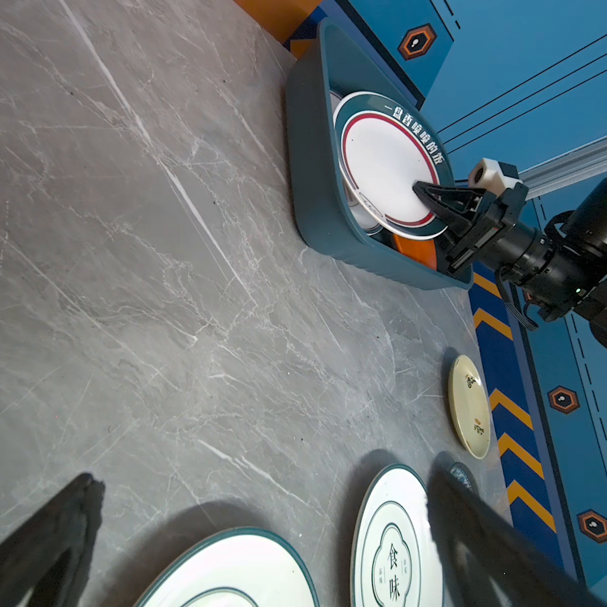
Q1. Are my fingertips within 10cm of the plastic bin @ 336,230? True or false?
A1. False

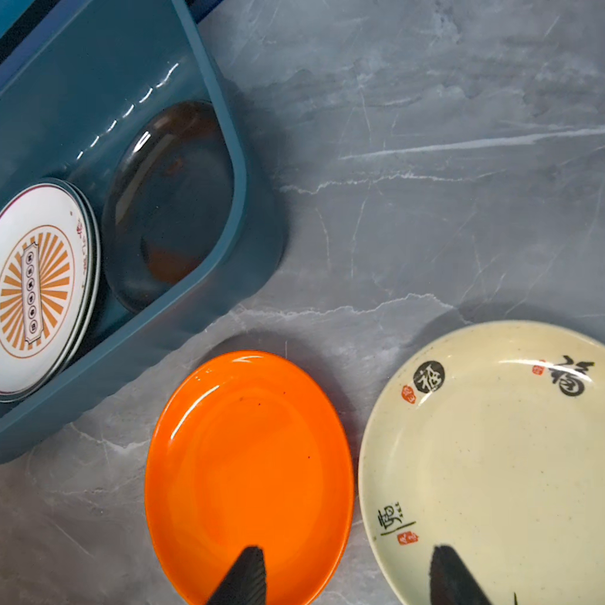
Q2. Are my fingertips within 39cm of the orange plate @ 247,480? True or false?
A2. True

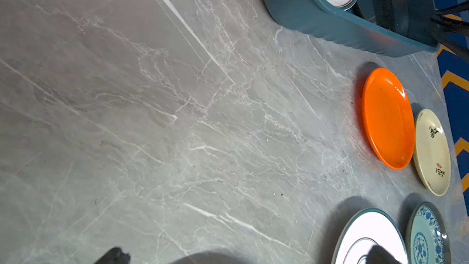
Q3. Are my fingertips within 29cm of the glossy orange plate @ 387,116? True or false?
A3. False

